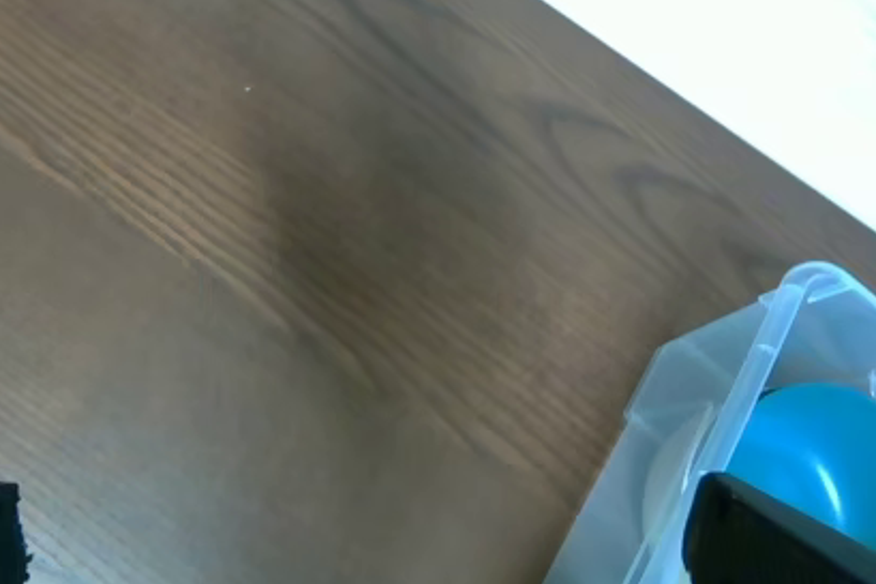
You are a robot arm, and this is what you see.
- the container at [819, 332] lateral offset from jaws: Right: 11.1 inches.
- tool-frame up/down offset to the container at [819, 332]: Down: 5.5 inches.
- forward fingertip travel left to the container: 11.0 inches.
